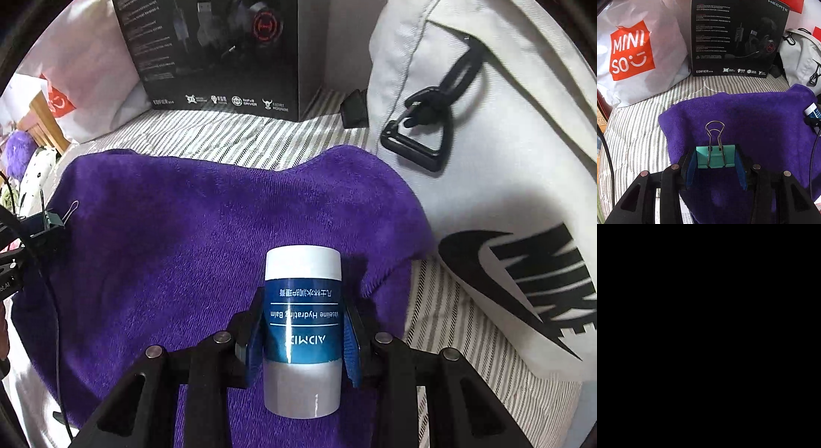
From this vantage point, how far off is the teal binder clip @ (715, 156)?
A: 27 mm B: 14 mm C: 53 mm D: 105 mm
D
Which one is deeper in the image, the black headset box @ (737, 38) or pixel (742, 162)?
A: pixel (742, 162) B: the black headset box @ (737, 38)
B
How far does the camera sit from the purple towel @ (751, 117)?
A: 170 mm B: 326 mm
A
